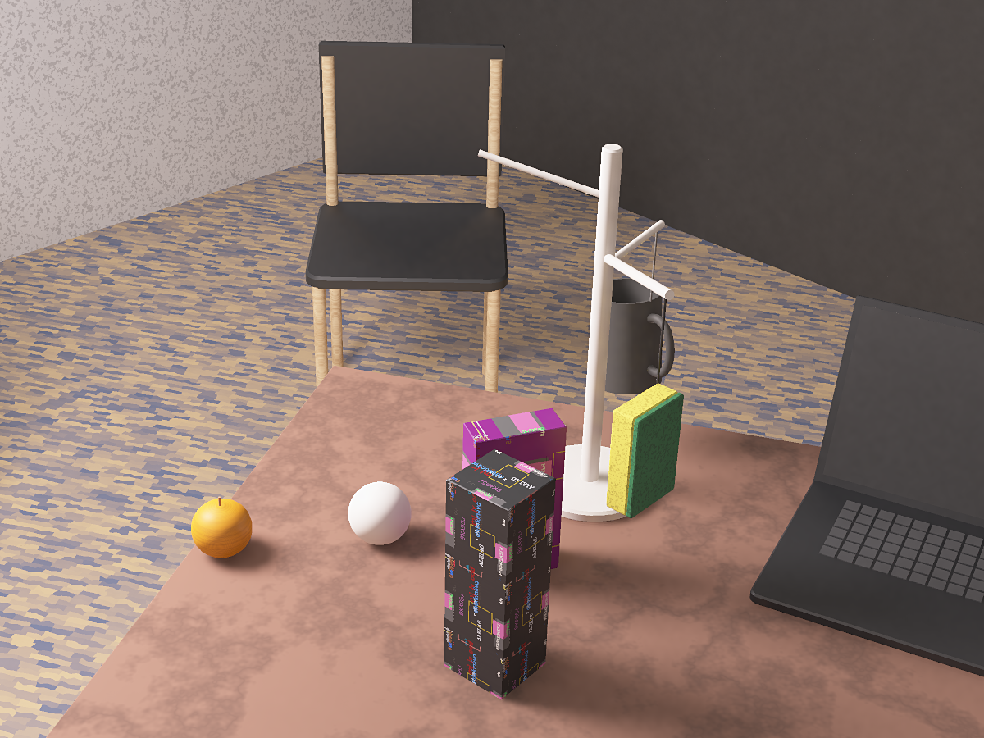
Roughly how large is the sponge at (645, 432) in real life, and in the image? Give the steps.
Actual size ~ 12.4 cm
Opposite edges: (636, 514), (650, 388)
Size in pixels = sqrt((650 - 636)**2 + (514 - 388)**2) = 127 px
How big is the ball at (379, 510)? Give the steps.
Actual size ~ 6.5 cm
Opposite edges: (379, 482), (379, 544)
Size in pixels = 544 - 482 = 62 px
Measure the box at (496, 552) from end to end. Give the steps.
Actual size ~ 22.8 cm
Opposite edges: (489, 691), (502, 452)
Size in pixels = sqrt((502 - 489)**2 + (691 - 452)**2) = 239 px
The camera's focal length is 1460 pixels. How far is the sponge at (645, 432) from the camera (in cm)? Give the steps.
Depth = focal length * actual size / size in pixels = 1460 * 12.4 / 127 = 142.6 cm
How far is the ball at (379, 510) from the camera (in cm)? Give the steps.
Depth = focal length * actual size / size in pixels = 1460 * 6.5 / 62 = 153.1 cm
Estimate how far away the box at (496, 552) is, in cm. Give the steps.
Depth = focal length * actual size / size in pixels = 1460 * 22.8 / 239 = 139.3 cm
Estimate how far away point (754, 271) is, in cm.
426.0
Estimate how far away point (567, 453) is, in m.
1.689
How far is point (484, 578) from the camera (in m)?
1.298
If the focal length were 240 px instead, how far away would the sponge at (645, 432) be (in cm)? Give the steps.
Depth = focal length * actual size / size in pixels = 240 * 12.4 / 127 = 23.4 cm
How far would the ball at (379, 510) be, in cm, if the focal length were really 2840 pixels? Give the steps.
Depth = focal length * actual size / size in pixels = 2840 * 6.5 / 62 = 297.7 cm
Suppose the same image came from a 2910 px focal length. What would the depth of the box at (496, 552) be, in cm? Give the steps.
Depth = focal length * actual size / size in pixels = 2910 * 22.8 / 239 = 277.6 cm
